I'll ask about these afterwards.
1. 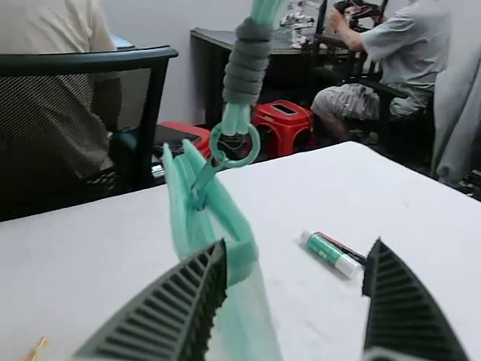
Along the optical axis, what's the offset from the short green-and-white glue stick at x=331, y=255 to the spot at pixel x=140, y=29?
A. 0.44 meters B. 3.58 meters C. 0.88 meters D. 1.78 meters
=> D
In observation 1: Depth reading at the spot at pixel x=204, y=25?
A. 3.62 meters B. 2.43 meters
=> B
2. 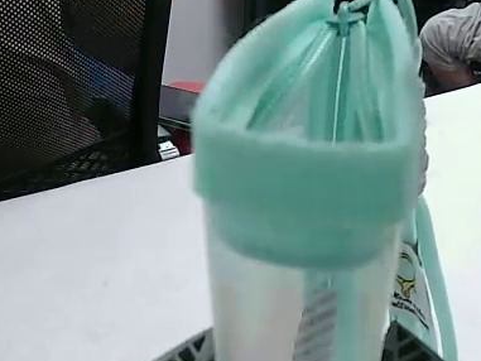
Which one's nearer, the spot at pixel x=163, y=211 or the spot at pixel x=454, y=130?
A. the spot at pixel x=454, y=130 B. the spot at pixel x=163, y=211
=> B
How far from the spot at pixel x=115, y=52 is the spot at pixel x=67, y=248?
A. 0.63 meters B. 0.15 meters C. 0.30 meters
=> C
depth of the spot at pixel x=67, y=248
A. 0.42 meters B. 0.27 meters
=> A
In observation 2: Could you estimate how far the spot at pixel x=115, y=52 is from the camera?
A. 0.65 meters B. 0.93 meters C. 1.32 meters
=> A
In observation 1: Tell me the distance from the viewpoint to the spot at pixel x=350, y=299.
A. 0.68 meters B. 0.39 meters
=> B
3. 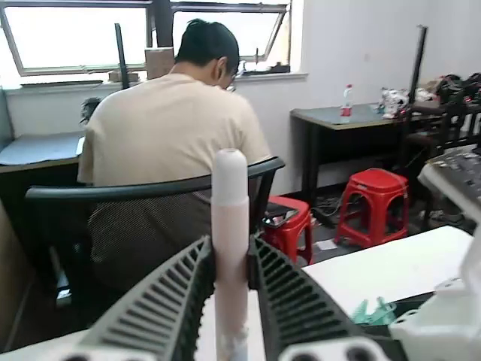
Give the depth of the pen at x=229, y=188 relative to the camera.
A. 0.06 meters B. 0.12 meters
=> B
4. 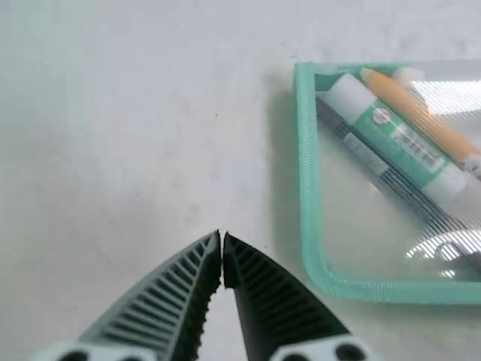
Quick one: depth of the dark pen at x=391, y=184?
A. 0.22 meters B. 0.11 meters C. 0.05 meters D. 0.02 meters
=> A
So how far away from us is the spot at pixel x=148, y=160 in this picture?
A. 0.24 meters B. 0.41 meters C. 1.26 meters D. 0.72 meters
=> A
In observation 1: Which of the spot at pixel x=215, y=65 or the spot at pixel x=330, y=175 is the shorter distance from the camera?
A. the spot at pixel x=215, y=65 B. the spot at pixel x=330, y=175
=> B
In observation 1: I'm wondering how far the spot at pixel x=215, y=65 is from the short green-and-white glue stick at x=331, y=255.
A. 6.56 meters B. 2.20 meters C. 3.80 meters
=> B
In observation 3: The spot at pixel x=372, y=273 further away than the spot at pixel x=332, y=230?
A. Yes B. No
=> B
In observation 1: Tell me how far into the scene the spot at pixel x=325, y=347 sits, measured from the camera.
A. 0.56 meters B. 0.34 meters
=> B
